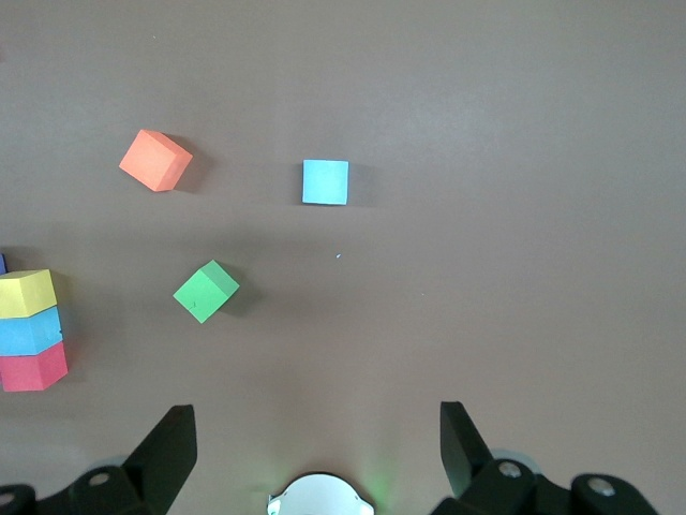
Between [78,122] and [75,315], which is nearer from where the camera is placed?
[78,122]

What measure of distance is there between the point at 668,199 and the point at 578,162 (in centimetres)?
15.0

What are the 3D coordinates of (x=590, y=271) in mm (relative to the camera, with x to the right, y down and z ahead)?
(382, 20, 643)

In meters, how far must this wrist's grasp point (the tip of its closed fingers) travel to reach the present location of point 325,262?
0.491

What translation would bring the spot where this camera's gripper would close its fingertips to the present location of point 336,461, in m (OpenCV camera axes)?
(-0.006, 0.296, 0.561)

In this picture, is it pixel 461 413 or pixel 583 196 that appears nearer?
pixel 461 413

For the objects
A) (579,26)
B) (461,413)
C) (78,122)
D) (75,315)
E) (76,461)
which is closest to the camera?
(461,413)

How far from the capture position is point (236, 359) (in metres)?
0.689

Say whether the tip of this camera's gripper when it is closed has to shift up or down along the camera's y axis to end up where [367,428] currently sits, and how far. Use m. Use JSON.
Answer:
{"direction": "down", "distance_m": 0.231}

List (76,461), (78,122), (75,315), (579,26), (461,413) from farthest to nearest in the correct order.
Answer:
(76,461)
(75,315)
(78,122)
(579,26)
(461,413)

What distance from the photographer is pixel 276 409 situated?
2.316 feet

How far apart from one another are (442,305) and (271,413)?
0.342 meters

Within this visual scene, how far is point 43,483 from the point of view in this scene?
74.9cm

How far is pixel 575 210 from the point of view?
62.5cm

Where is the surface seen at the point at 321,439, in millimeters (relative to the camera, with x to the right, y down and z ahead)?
(-42, 312, 716)

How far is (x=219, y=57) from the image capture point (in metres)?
0.592

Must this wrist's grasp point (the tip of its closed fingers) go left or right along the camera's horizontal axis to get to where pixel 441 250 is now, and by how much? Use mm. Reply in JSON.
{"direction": "right", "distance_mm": 159}

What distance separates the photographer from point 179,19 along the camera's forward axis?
22.98 inches

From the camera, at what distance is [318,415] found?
27.83 inches

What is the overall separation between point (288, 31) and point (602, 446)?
0.839 metres

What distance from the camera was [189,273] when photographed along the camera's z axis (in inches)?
26.00

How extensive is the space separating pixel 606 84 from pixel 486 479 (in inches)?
26.14

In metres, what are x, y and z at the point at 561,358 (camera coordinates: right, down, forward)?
(0.353, 0.163, 0.674)

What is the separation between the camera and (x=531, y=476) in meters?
0.099

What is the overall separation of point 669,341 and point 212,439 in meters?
0.779

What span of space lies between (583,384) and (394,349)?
32.0 cm

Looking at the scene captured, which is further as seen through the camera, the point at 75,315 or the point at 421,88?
the point at 75,315
